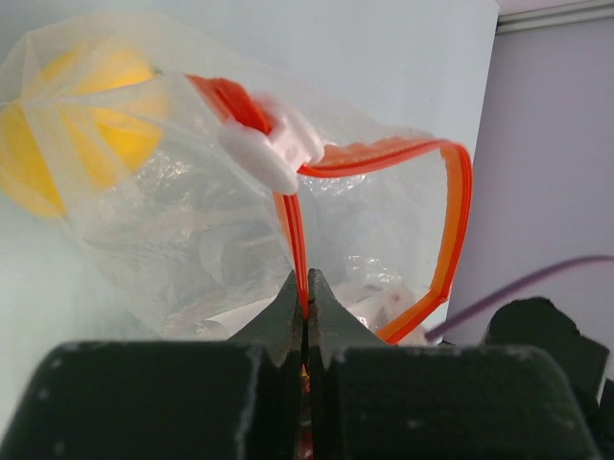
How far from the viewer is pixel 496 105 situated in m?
0.810

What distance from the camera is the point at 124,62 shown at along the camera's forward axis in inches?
9.96

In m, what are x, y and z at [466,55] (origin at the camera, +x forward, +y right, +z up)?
(0.652, 0.279, 0.306)

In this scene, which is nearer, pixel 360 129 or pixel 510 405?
pixel 510 405

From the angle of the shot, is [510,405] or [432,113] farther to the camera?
[432,113]

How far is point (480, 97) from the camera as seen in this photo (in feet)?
2.408

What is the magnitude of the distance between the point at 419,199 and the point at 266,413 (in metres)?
0.612

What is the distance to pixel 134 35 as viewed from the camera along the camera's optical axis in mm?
254

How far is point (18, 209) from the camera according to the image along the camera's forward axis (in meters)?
0.222

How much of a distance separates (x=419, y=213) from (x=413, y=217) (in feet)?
0.067

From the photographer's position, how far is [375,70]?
0.465 m

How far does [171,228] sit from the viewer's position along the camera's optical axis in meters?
0.301

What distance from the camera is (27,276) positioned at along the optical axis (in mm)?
232

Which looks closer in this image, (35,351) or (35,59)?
(35,59)

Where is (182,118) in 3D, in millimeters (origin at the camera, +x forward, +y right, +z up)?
(286, -95, 85)

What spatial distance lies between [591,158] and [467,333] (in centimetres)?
45.5

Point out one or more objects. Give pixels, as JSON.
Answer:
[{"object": "white slider", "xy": [272, 154]}]

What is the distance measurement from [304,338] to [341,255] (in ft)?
1.329
